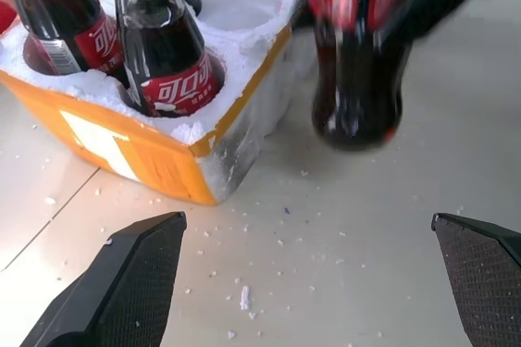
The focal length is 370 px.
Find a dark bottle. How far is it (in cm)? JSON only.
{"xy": [175, 77], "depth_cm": 20.8}
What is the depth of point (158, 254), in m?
0.083
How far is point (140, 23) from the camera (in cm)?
18.8
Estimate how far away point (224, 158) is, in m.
0.244
